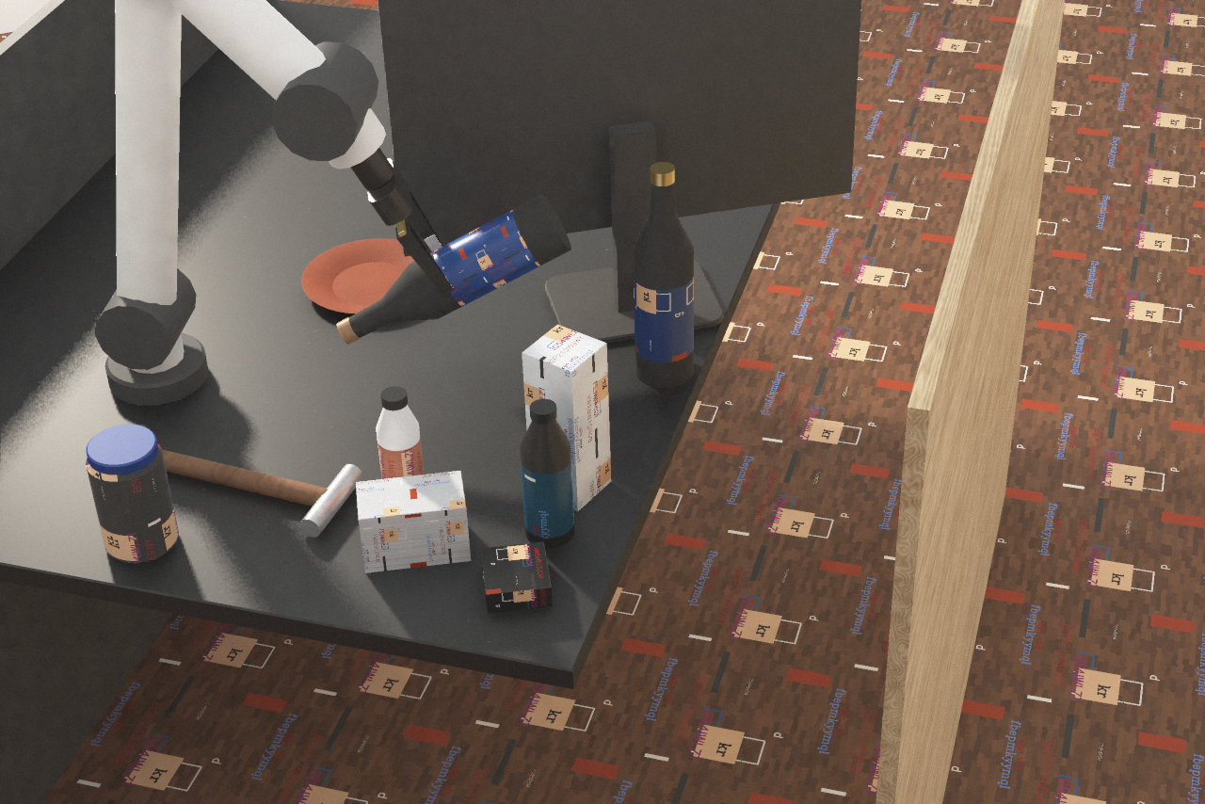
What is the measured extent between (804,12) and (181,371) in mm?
915

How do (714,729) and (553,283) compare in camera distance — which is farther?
(714,729)

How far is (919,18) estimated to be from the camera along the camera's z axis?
5.348 meters

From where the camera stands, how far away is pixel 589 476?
2.325 m

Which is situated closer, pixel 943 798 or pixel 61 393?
pixel 61 393

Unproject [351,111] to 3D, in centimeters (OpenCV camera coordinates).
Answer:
(-27.9, -32.3, 218.8)

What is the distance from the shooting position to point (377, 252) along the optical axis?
2.790 metres

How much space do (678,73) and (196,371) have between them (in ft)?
2.378

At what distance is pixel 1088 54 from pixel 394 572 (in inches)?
135.80

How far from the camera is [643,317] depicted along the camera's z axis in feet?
8.116

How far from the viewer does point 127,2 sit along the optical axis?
2211 millimetres

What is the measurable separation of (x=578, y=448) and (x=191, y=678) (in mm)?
1345

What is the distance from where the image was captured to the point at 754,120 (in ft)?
8.385

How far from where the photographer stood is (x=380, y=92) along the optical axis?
3.205 metres

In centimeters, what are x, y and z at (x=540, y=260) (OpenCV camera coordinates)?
(-7.5, -17.1, 237.9)

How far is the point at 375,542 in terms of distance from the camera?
2.227 meters

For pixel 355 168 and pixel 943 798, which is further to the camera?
pixel 943 798

